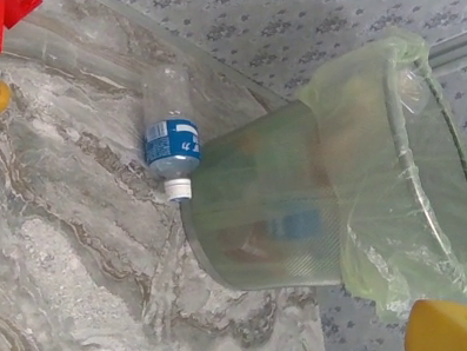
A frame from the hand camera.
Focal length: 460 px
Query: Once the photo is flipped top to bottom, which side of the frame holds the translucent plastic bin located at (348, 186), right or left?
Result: right
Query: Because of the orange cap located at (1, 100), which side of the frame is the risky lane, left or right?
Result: left
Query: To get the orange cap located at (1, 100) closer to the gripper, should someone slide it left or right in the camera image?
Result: right
